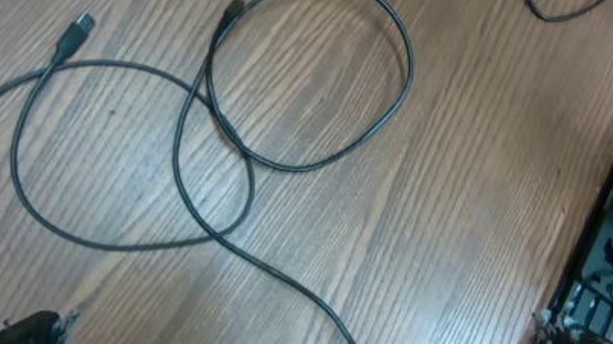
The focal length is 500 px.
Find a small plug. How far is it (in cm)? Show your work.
Position in the image: (77, 32)
Edges: (53, 63), (91, 16)
Apparent size = √((91 − 53)² + (63 − 16)²) = 60 px
Real size ≈ 5.0 cm
Distance = focal length × real size ÷ apparent size = 500 × 5.0 ÷ 60 = 41.7 cm
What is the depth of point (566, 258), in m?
0.49
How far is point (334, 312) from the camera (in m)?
0.43
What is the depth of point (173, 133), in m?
0.42
